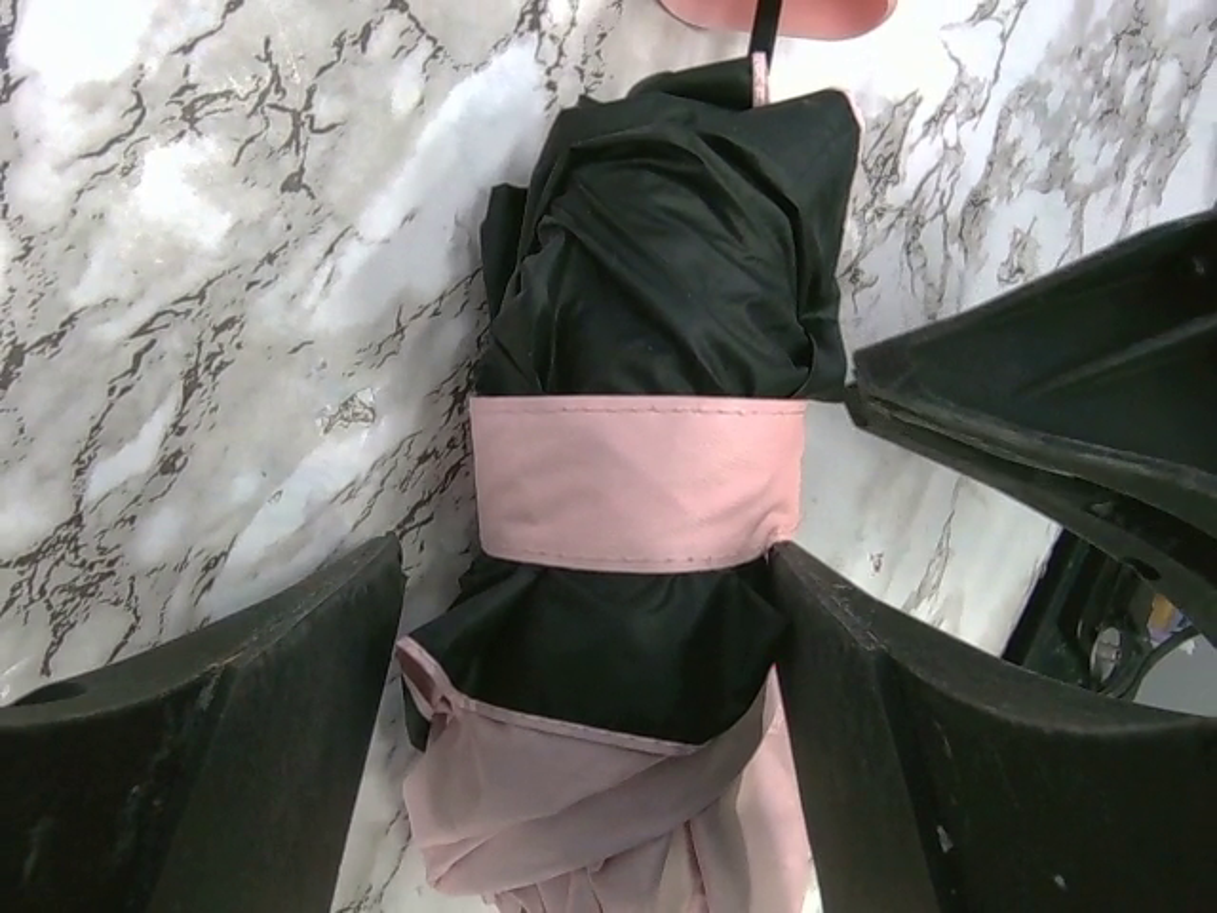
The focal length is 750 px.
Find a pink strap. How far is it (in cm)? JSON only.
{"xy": [594, 484], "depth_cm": 12.9}
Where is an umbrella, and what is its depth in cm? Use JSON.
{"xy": [594, 712], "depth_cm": 12.6}
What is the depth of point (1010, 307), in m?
0.170
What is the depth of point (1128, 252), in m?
0.161
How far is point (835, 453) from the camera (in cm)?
23.5
